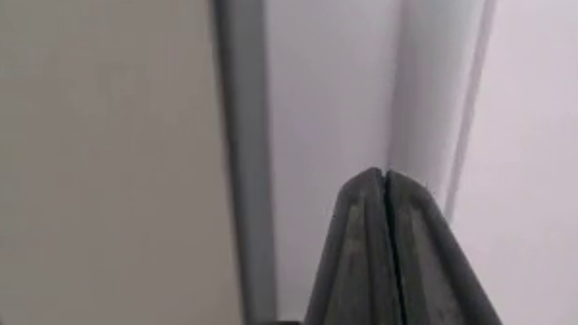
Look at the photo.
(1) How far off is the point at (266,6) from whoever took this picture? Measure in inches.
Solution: It's about 33.0in away.
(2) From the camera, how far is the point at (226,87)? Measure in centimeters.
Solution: Roughly 52.4cm.
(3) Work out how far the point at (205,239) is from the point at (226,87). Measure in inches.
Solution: Looks like 7.0in.
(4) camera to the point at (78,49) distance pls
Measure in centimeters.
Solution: I'd estimate 51.1cm.
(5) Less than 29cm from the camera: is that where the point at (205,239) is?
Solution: no
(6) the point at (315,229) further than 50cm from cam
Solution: yes
